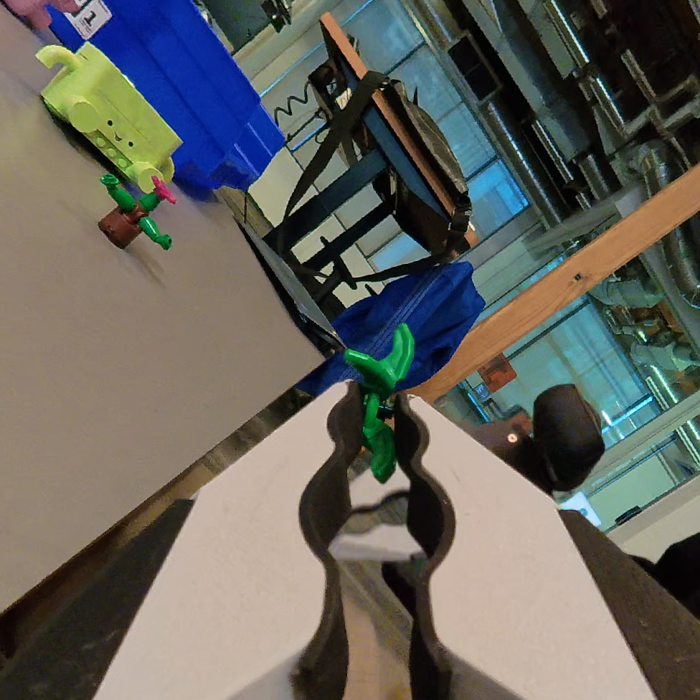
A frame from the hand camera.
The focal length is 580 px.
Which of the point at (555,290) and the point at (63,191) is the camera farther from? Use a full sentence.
Of the point at (555,290) and the point at (63,191), the camera is farther from the point at (555,290).
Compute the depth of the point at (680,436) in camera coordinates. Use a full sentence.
Judging by eye, the point at (680,436) is 4.59 meters from the camera.
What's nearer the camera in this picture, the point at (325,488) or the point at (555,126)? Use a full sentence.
Comparing the point at (325,488) with the point at (555,126), the nearer to the camera is the point at (325,488).
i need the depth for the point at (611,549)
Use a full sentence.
The point at (611,549) is at a depth of 0.08 meters.
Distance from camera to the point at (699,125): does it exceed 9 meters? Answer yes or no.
No.
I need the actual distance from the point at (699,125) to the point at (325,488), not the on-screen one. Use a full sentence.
The real-world distance between the point at (699,125) and the point at (325,488) is approximately 4.70 meters.
